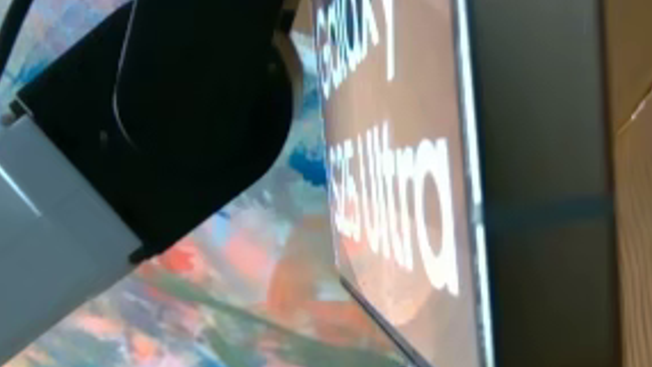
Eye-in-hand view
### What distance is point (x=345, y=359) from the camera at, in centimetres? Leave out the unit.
104.6

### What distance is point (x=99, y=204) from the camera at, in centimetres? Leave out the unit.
21.5

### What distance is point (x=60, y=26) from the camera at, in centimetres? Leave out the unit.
80.1

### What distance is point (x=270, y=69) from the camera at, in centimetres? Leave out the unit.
20.5

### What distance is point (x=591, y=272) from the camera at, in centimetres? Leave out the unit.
4.0

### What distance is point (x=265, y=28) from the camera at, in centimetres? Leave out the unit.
20.2

